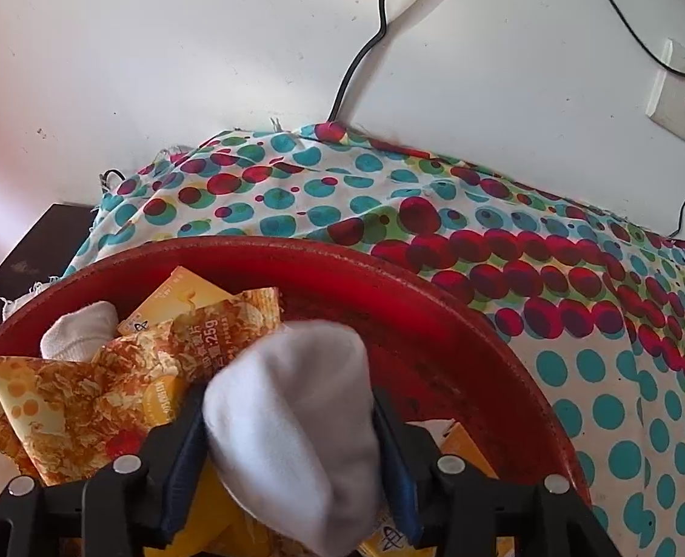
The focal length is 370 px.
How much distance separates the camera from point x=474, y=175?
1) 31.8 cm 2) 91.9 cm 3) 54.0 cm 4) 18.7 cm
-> 1) 31.8 cm
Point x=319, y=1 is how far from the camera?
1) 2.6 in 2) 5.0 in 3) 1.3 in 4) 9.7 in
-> 4) 9.7 in
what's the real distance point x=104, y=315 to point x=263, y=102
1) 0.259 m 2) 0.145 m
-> 1) 0.259 m
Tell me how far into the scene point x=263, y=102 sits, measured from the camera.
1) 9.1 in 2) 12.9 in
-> 2) 12.9 in
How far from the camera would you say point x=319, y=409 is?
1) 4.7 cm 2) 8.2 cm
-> 2) 8.2 cm
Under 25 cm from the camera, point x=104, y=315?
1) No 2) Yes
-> 2) Yes
